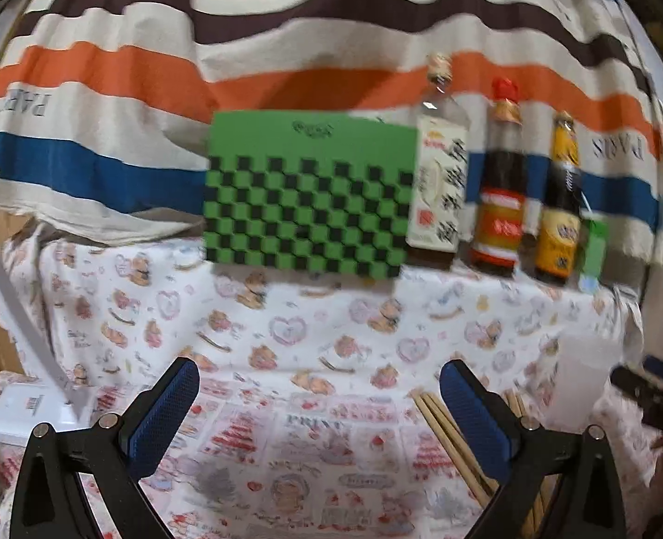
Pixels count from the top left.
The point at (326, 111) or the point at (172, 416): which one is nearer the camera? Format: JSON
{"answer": "point at (172, 416)"}
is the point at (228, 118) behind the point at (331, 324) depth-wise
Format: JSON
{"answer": false}
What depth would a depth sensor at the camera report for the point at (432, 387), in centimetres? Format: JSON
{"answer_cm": 29.9}
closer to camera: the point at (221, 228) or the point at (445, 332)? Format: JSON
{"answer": "point at (221, 228)"}
